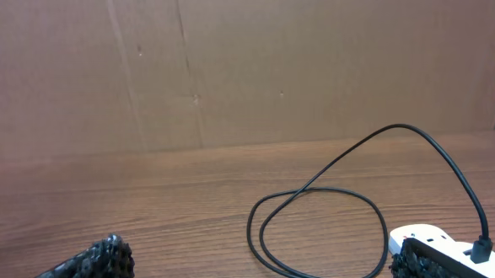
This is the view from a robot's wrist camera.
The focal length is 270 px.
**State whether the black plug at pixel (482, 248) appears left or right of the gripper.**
Looks like right.

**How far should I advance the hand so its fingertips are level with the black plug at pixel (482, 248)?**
0.105 m along the approach axis.

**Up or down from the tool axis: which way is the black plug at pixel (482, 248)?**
It's down.

